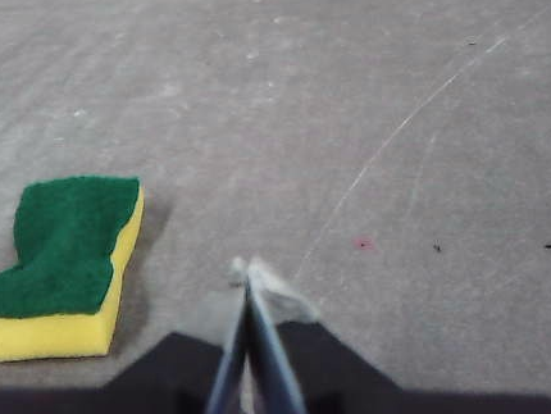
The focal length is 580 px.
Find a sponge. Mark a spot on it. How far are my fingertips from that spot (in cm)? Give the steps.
Where the fingertips would meet: at (248, 277), depth ≈ 13.4 cm
Sponge: at (49, 308), depth ≈ 25.4 cm
Forward = object depth − fingertip depth = 25.4 − 13.4 = 12.0 cm
Right of the fingertips ≈ -8.7 cm
Down from the fingertips ≈ 3.6 cm
Straight-line distance = √(forward² + right² + down²) = √(12.0² + (-8.7)² + 3.6²) = 15.3 cm
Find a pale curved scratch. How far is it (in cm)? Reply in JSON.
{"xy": [504, 39], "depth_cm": 48.8}
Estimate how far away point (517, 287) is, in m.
0.27
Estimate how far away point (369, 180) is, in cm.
35.3
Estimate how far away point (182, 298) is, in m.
0.29
